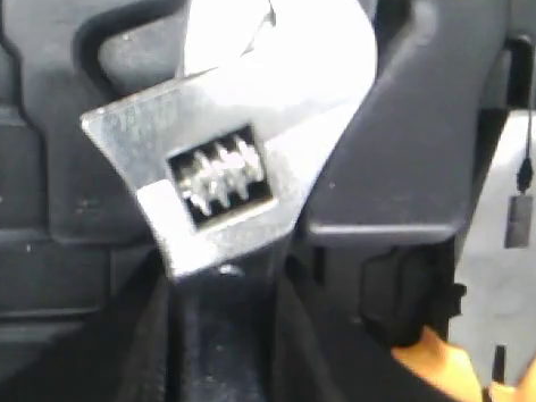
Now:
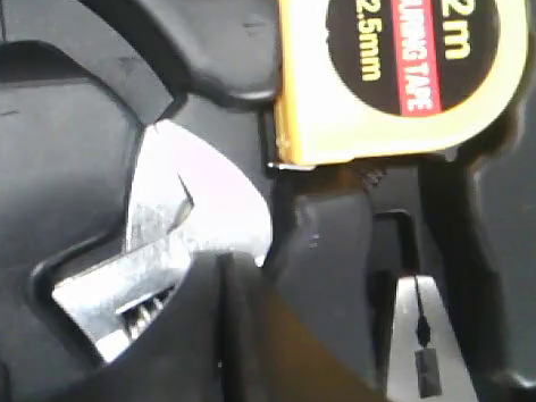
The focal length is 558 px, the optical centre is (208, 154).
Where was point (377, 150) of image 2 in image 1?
out of view
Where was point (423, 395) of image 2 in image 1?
[506, 245]
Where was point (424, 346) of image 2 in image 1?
[521, 192]
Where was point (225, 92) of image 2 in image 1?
out of view
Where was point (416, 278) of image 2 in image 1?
[530, 113]
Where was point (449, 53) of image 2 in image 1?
out of view
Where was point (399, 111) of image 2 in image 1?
out of view
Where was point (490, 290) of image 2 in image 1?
out of view
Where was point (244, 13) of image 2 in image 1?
out of view
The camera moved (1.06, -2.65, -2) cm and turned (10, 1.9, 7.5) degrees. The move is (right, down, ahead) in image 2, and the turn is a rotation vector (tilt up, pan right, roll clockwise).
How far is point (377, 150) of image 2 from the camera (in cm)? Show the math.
Match in image 1: out of view, so can't triangulate
Depth ~ 12.3 cm
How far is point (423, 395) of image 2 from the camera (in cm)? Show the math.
Match in image 1: (506, 245)
Lens distortion: small
Corrected for the turn = (506, 245) rotated by (-10, -1.9, -7.5) degrees = (509, 306)
Parallax in y = 306 - 395 = -89 px
Pixels from centre = 306 - 154 = 152 px
Depth = (focal length * move down - pixels from centre * move ahead) / parallax = (558 * (-2.65) - 152 * (-2)) / (-89) = (-1478.7 - (-304)) / (-89) = -1174.7 / (-89) = 13.2 cm
